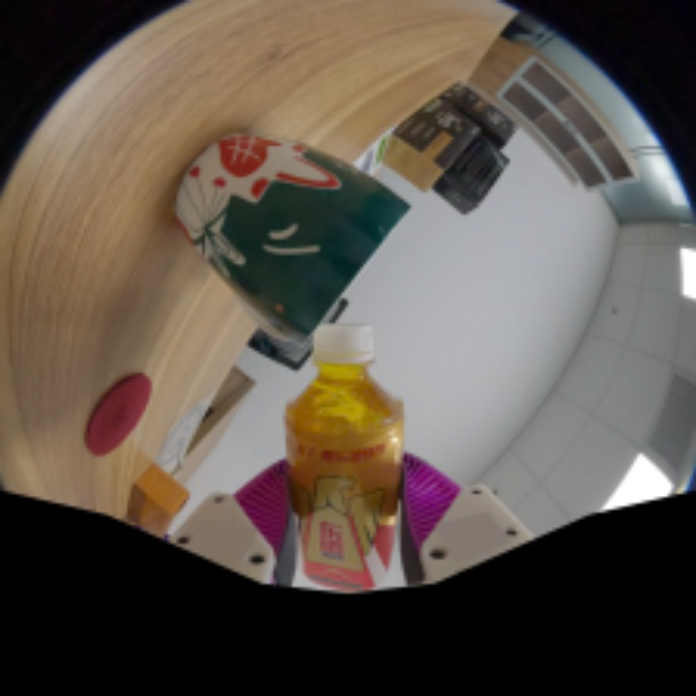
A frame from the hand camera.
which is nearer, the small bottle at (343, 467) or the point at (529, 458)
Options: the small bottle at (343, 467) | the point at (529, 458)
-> the small bottle at (343, 467)
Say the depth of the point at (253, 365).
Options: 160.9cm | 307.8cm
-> 160.9cm
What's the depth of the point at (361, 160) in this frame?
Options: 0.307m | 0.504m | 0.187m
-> 0.307m
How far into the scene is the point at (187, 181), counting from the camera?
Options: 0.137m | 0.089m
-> 0.089m
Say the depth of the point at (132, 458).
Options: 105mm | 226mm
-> 226mm
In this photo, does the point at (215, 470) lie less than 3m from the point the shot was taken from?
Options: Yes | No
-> Yes
